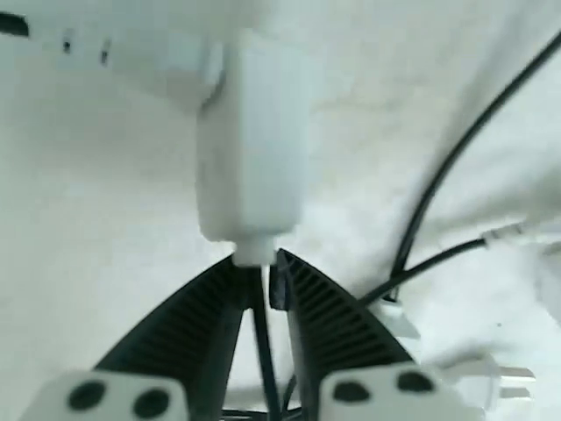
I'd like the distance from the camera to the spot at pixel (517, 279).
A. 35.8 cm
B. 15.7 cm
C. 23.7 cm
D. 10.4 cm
B. 15.7 cm

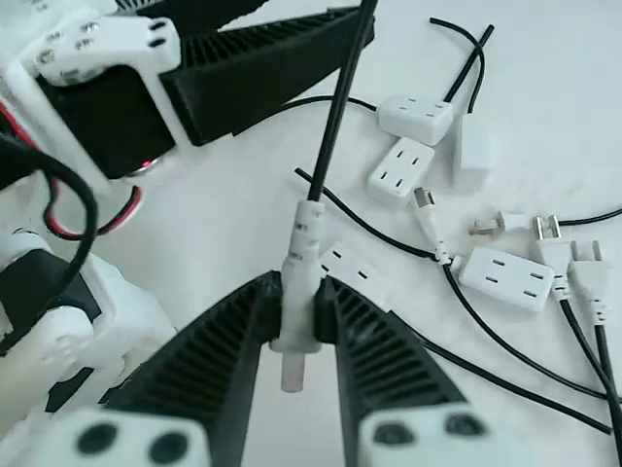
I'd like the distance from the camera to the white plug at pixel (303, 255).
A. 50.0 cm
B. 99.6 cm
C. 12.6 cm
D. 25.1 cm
C. 12.6 cm

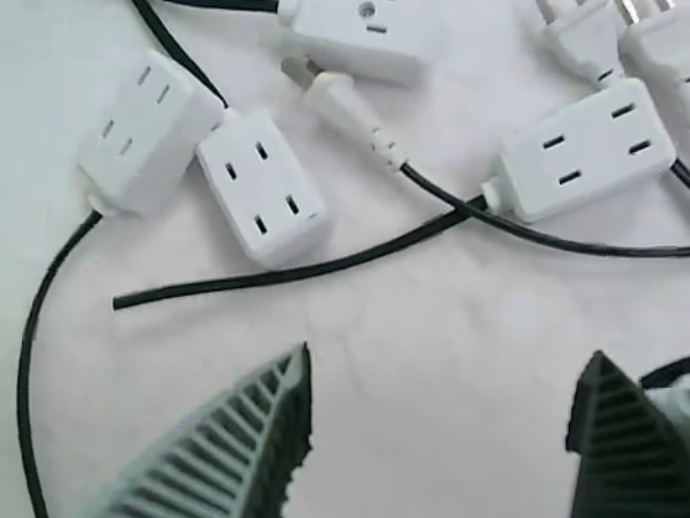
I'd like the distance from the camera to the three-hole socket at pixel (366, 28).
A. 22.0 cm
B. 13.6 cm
A. 22.0 cm

